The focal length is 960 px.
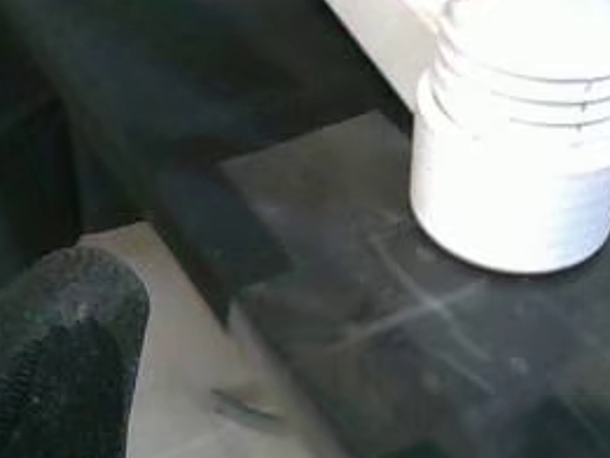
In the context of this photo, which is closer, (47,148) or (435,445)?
(435,445)

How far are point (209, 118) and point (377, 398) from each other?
122 mm

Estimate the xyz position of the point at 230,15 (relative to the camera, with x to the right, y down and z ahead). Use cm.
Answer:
(-2.8, -8.0, 35.3)

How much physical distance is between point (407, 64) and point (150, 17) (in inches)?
4.26

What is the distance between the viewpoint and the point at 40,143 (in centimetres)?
93.1

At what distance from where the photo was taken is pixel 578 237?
0.791 ft

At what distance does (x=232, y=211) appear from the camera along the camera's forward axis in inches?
10.71

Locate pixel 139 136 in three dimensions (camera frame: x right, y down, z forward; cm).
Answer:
(-5.2, -2.9, 30.2)

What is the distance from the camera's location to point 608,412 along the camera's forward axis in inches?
8.56

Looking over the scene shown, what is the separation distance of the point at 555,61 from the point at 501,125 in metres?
0.02

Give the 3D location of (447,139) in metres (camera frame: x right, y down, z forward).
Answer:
(0.036, -0.023, 0.236)

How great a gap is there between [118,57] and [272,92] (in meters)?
0.06

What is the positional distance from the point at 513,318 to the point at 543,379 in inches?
0.78

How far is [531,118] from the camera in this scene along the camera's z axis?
0.722 ft

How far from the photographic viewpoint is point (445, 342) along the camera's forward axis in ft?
0.77

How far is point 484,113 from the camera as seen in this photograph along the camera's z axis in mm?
225

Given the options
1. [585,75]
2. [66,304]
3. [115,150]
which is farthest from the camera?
[115,150]

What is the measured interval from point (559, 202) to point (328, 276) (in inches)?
2.45

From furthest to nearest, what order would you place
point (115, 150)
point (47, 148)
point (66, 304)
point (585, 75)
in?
point (47, 148) > point (115, 150) > point (585, 75) > point (66, 304)

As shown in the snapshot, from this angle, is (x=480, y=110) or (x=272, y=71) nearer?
(x=480, y=110)

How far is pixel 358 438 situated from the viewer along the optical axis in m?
0.21

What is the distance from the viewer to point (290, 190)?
0.913 feet

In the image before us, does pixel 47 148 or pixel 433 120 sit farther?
pixel 47 148
